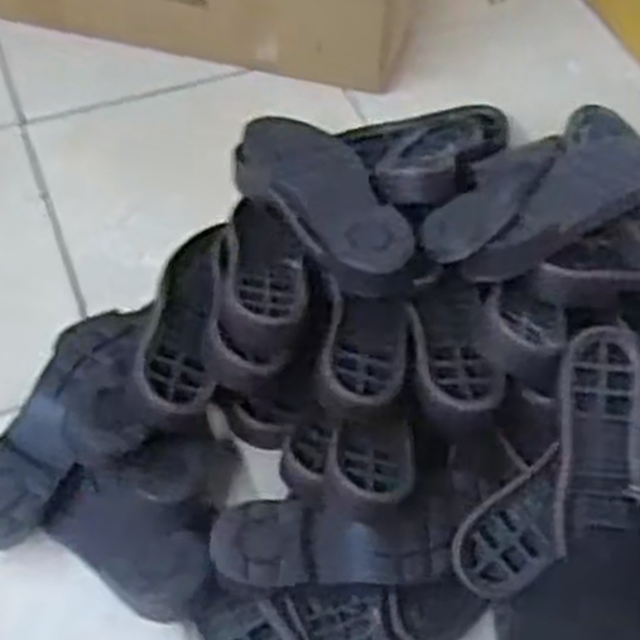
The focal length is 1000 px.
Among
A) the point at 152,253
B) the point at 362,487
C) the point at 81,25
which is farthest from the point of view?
the point at 81,25

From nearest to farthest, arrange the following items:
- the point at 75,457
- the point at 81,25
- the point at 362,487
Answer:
the point at 362,487, the point at 75,457, the point at 81,25

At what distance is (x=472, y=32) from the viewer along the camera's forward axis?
1.354 metres

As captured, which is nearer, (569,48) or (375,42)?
(375,42)

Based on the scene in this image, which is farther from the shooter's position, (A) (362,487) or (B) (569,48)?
(B) (569,48)

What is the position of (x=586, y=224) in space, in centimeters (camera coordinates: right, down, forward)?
(23.5, -8.5, 86.7)

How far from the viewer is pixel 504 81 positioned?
1.299 metres

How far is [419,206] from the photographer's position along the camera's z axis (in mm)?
947

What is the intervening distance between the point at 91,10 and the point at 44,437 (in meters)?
0.584

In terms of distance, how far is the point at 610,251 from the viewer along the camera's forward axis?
920 mm

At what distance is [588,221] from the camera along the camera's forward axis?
2.851ft

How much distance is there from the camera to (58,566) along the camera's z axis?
88.3 cm

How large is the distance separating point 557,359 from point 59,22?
30.08 inches

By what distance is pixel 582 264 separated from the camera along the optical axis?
0.923m

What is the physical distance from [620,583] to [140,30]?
2.805 ft

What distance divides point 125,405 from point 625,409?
1.400ft

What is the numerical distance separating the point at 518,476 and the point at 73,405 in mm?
397

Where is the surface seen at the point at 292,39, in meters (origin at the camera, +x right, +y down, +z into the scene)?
(-0.033, -0.336, 1.190)

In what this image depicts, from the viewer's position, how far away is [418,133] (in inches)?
44.41

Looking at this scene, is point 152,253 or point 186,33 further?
point 186,33

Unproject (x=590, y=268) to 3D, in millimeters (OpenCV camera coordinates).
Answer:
(253, -48, 921)

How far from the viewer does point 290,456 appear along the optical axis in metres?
0.908

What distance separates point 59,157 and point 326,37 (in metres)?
0.346
